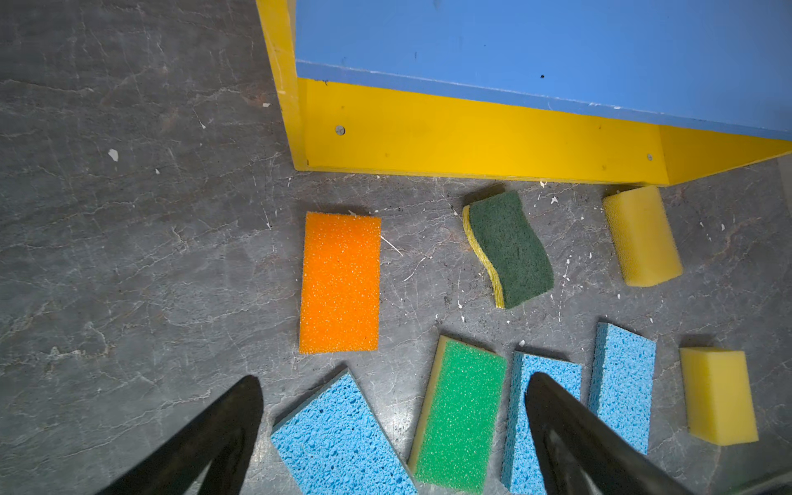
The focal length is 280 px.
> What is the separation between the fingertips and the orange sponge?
~16.0 cm
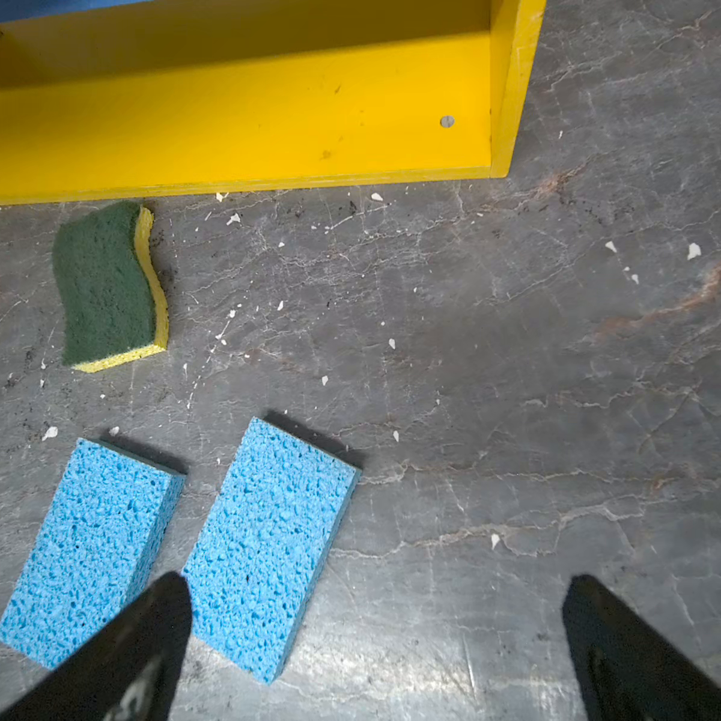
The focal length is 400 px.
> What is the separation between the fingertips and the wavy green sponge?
~29.0 cm
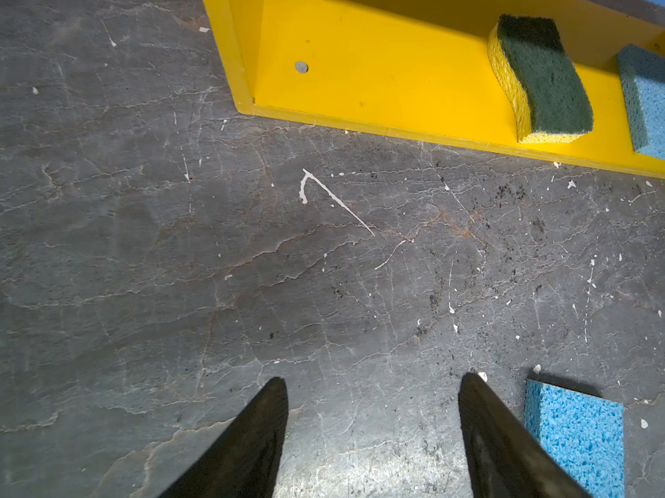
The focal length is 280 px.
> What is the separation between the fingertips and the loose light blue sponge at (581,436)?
~20.1 cm
